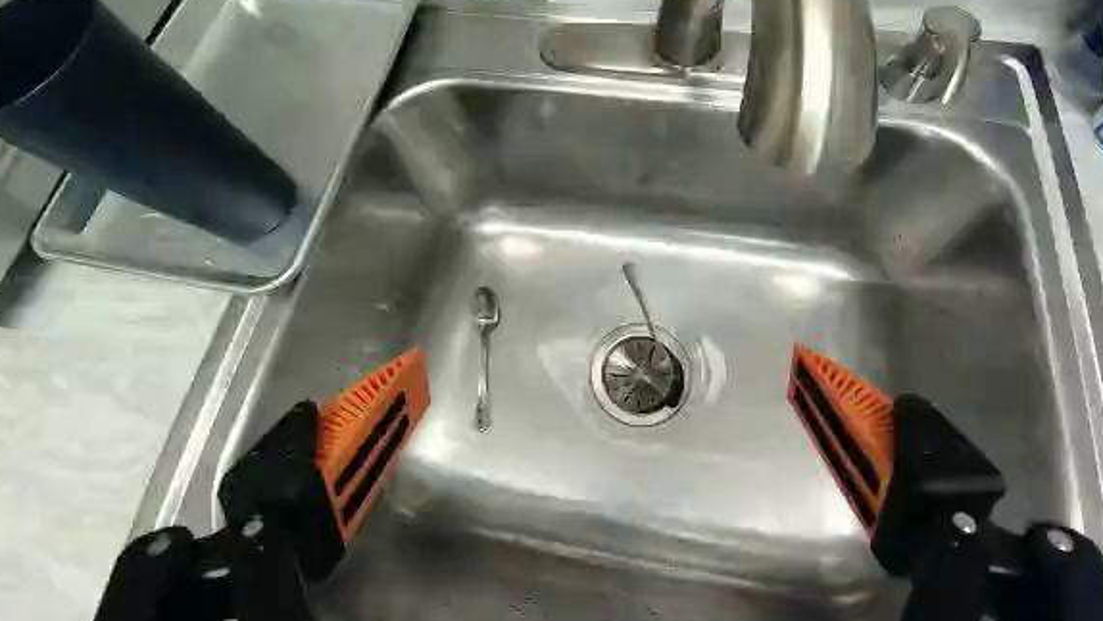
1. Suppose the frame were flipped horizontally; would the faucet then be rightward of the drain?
No
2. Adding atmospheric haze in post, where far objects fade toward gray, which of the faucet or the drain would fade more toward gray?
The drain
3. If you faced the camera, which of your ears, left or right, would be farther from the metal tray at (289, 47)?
Left
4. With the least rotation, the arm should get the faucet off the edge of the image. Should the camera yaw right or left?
Left
